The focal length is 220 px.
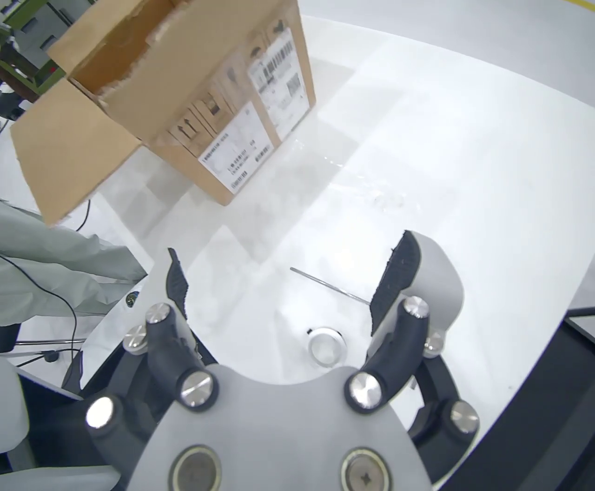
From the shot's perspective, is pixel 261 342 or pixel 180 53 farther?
pixel 261 342

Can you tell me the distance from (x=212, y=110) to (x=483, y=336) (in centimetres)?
38.6

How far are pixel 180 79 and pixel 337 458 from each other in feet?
0.85

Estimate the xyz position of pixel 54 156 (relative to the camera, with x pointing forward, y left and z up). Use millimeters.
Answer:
(232, 267, 89)

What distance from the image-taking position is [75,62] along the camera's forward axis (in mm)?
329

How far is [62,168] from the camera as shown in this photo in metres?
0.22

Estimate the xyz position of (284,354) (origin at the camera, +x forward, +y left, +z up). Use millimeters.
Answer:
(276, 6, -152)

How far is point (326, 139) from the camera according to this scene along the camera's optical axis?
1.117ft

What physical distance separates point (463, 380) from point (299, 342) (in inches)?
7.28

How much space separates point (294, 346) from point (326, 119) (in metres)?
0.34

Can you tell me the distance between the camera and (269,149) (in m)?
0.34

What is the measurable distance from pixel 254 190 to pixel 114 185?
0.33 meters

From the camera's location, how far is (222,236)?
35.0 cm

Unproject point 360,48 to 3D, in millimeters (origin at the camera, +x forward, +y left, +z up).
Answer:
(365, -124, 324)

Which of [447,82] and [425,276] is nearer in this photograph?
[425,276]

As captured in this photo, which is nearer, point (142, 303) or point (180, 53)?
point (142, 303)

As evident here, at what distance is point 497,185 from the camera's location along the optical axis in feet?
0.85

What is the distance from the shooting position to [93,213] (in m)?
1.27

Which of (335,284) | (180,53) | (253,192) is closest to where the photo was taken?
(180,53)

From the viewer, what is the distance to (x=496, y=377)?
0.21m

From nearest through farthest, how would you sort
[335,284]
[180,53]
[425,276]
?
[425,276] → [180,53] → [335,284]

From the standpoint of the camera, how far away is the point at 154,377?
0.06 m

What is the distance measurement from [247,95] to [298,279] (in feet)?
0.78
